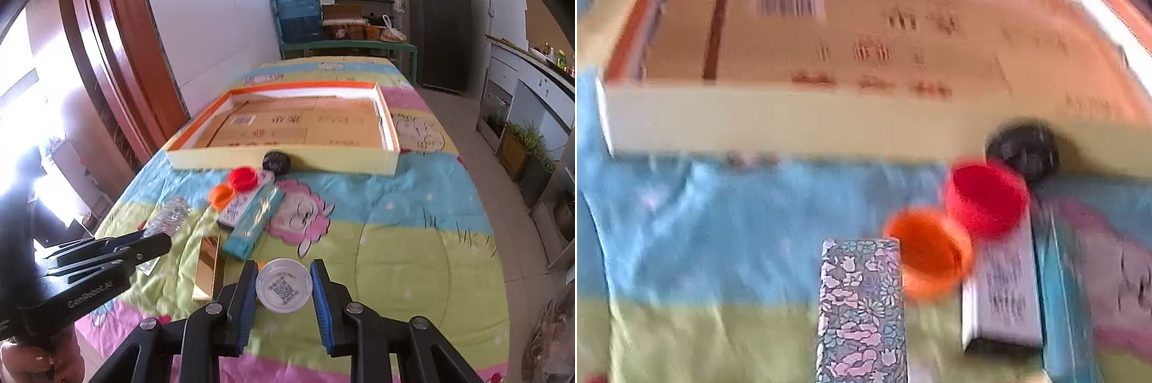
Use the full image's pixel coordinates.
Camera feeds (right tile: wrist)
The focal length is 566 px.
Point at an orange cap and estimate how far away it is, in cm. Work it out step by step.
Position in the image: (931, 252)
Edge pixels: (916, 208), (948, 296)
Span in the image = sqrt((948 - 916)^2 + (296 - 208)^2) = 94 px
Physical span: about 3.3 cm
Depth = focal length * physical span / span in the image = 566 * 3.3 / 94 = 19.9 cm
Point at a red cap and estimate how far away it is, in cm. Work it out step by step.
Position in the image: (984, 197)
Edge pixels: (957, 164), (1013, 230)
Span in the image = sqrt((1013 - 957)^2 + (230 - 164)^2) = 87 px
Physical span: about 3.1 cm
Depth = focal length * physical span / span in the image = 566 * 3.1 / 87 = 20.2 cm
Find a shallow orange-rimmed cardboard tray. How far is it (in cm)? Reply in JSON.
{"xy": [786, 120], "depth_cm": 20.1}
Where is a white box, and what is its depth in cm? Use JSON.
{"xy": [1002, 289], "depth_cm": 18.2}
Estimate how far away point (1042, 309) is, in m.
0.18
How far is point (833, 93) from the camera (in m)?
0.20
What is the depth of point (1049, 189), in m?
0.23
